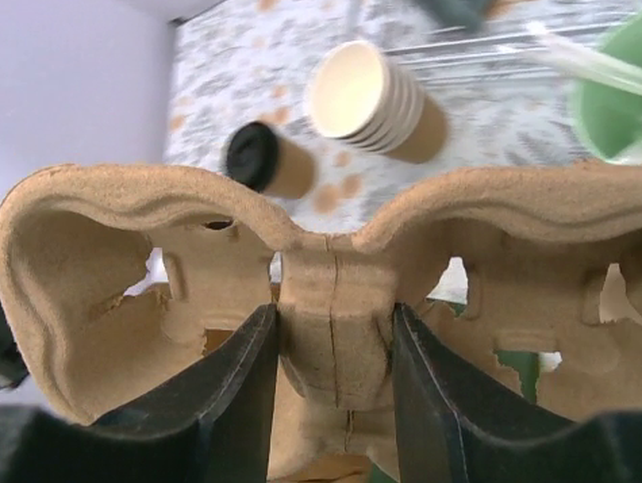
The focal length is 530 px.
**what is distance of the spot at (262, 112) to the camera**
773 millimeters or so.

**Depth to the spot at (583, 321), please.**
It's 154 millimeters away.

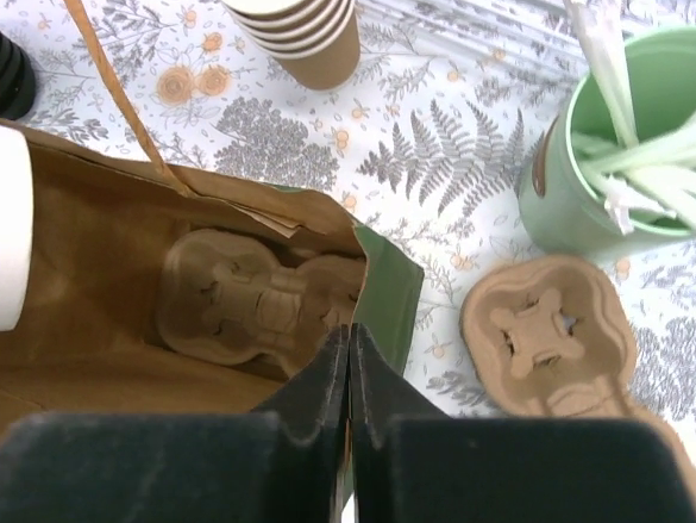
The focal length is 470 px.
**what is distance of the spot at (466, 147) to the camera**
398 millimeters or so.

**Depth to the spot at (593, 329), please.**
It's 321 millimeters away.

